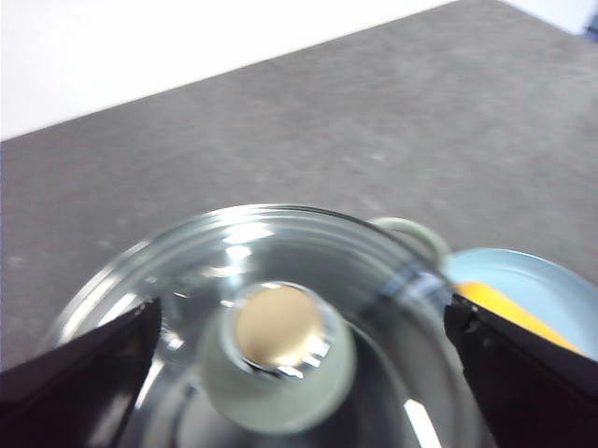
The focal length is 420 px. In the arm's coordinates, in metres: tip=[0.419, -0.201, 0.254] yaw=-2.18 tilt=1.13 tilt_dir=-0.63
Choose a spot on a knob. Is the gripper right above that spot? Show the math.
Knob: pixel (278, 326)
Going straight down, the gripper lands at: (302, 391)
Gap right in the picture ≈ -0.010 m
Gap up in the picture ≈ 0.020 m
Picture right, in the arm's axes = (cos(yaw), sin(yaw)) = (cos(-2.18), sin(-2.18)) = (-0.572, -0.820)
Picture up, in the arm's axes = (-sin(yaw), cos(yaw)) = (0.820, -0.572)
Move = gap right · picture right + gap up · picture up = -0.010 · (-0.572, -0.820) + 0.020 · (0.820, -0.572) = (0.022, -0.003) m
Target = tip + move = (0.419, -0.201) + (0.022, -0.003) = (0.441, -0.204) m
Length of the move = √(0.022² + (-0.003)²) = 0.022 m
Lined up (within 0.02 m)? 0.022 ≥ 0.02, so no
